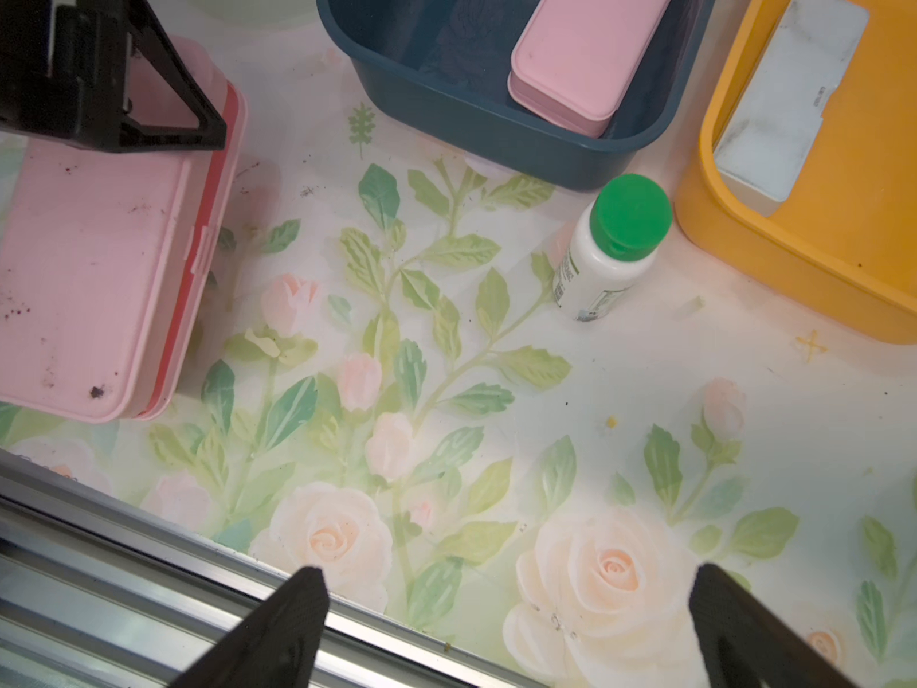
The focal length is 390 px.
### The pink pencil case at [583, 41] on the left side of the tool? Write 1 for yes and 0 for no.
0

### For alignment with the pink pencil case at [583, 41], how much vertical motion in the tool frame does the gripper need? (in cm)
16.0 cm up

### How far must the jaws travel forward to reach the level of the pink pencil case at [583, 41]? (in cm)
30.6 cm

